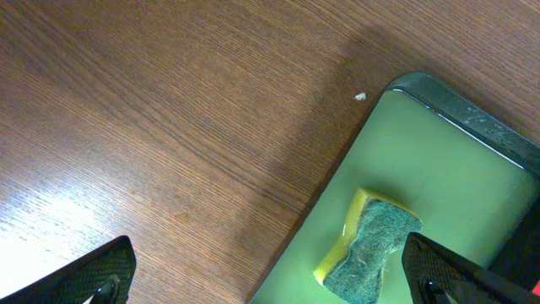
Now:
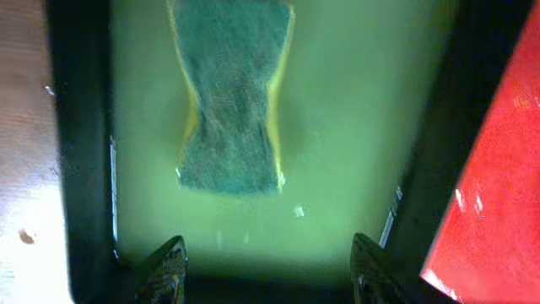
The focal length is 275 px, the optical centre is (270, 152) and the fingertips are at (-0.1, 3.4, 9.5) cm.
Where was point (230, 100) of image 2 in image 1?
[373, 254]
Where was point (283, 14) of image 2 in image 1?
[418, 224]
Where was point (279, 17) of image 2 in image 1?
[416, 224]
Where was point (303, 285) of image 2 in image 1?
out of view
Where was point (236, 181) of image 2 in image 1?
[357, 298]
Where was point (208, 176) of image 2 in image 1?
[342, 288]
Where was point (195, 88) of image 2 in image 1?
[357, 239]
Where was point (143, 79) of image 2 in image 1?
[320, 215]
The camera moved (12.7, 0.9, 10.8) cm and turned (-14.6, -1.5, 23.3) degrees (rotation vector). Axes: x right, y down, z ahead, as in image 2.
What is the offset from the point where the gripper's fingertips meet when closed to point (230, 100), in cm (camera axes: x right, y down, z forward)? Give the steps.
In image 1: (373, 254)
Lens distortion: small
With the camera's turn undone = (373, 254) rotated by (14.6, 1.5, -23.3) degrees = (394, 134)
Parallax in x = 394 - 230 = 164 px
Pixels from centre = 394 - 270 = 124 px
Depth = (focal length × move right - pixels from centre × move ahead) / parallax = (275 × 12.7 - 124 × 10.8) / 164 = (3492.5 - 1339.2) / 164 = 2153.3 / 164 = 13.1 cm
Right of the camera = (x - centre x) × depth / focal length = (230 - 270) × 13.1 / 275 = -1.9 cm
Down from the camera = (y - centre y) × depth / focal length = (100 - 152) × 13.1 / 275 = -2.5 cm
Offset = (right, down, depth) - fingertips = (-1.9, -2.5, 13.1) - (-0.1, 3.4, 9.5) = (-1.8, -5.9, 3.6) cm
Between the fingers? no
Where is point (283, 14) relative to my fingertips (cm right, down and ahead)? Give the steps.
In image 1: (418, 224)
Lens distortion: small
With the camera's turn undone = (418, 224) rotated by (14.6, 1.5, -23.3) degrees = (429, 89)
Parallax in x = 429 - 283 = 146 px
Pixels from centre = 429 - 270 = 159 px
Depth = (focal length × move right - pixels from centre × move ahead) / parallax = (275 × 12.7 - 159 × 10.8) / 146 = (3492.5 - 1717.2) / 146 = 1775.3 / 146 = 12.2 cm
Right of the camera = (x - centre x) × depth / focal length = (283 - 270) × 12.2 / 275 = 0.6 cm
Down from the camera = (y - centre y) × depth / focal length = (14 - 152) × 12.2 / 275 = -6.1 cm
Offset = (right, down, depth) - fingertips = (0.6, -6.1, 12.2) - (-0.1, 3.4, 9.5) = (0.7, -9.5, 2.7) cm
Between the fingers? no
